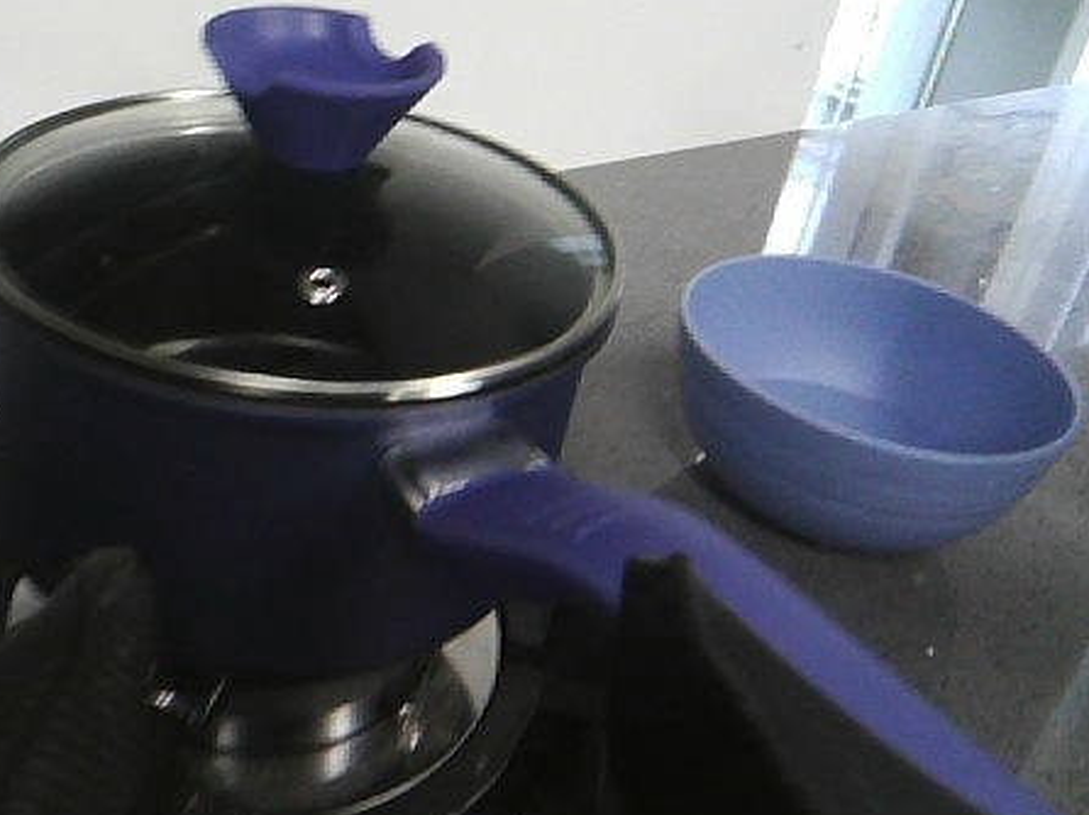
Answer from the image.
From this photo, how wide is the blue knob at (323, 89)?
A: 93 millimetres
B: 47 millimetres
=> B
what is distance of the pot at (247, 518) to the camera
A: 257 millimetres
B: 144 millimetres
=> A
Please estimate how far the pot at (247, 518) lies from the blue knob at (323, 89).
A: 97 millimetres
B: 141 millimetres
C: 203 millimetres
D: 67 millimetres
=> A
